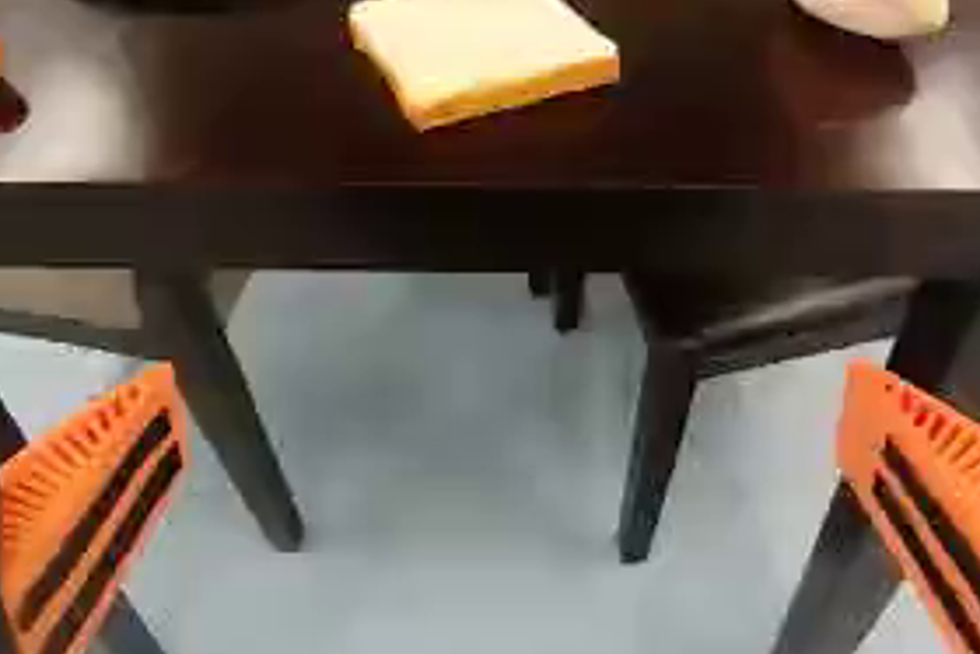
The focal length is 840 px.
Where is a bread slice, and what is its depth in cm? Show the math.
Location: (467, 47)
Edge pixels: (379, 69), (582, 17)
Span in the image = √((582 − 379)² + (69 − 17)²) = 210 px
Real span ≈ 11.2 cm
Depth = focal length × real span / span in the image = 840 × 11.2 / 210 = 44.8 cm
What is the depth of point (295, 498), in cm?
101.8
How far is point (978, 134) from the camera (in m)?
0.40
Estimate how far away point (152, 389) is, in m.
0.17
